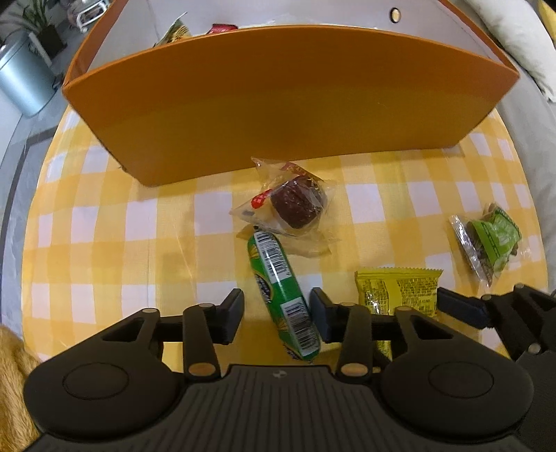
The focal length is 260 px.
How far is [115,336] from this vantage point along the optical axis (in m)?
0.07

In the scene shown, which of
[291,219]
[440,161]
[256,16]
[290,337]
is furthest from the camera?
[256,16]

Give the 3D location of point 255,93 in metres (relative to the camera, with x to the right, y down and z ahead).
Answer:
(-0.012, -0.070, 0.116)

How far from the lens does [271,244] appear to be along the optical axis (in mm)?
155

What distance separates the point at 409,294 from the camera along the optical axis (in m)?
0.15

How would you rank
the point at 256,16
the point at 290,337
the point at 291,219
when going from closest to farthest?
1. the point at 290,337
2. the point at 291,219
3. the point at 256,16

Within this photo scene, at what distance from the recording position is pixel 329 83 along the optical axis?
0.12 meters

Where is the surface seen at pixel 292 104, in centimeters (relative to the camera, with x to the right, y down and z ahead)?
(0.7, -7.0, 12.9)

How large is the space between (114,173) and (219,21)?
0.21 m

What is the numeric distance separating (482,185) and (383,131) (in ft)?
0.43

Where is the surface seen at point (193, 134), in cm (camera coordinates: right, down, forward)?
(-4.9, -5.7, 13.5)

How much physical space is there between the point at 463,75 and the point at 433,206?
110 millimetres

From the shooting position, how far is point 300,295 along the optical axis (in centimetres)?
14.5

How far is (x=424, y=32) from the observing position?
183mm

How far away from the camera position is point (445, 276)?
6.76 inches

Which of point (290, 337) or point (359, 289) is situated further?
point (359, 289)

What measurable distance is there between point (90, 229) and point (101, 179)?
1.72 inches

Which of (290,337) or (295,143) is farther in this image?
(295,143)

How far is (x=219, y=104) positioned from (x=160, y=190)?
3.58 inches

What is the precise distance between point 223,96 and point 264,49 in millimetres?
34

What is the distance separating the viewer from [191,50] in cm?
8.3

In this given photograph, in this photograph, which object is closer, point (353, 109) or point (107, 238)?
point (353, 109)

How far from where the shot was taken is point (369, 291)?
0.15 metres
